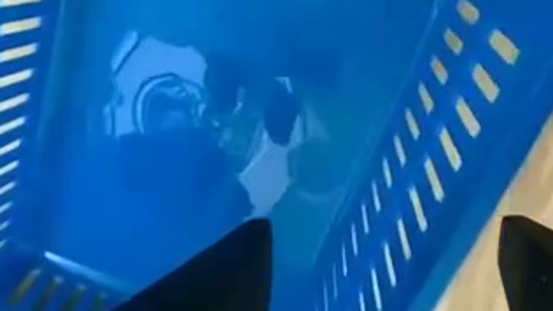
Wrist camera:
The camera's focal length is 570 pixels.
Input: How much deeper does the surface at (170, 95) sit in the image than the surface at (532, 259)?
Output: 64 millimeters
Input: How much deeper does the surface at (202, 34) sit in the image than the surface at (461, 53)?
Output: 31 millimeters
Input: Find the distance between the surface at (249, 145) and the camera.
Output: 154 millimeters
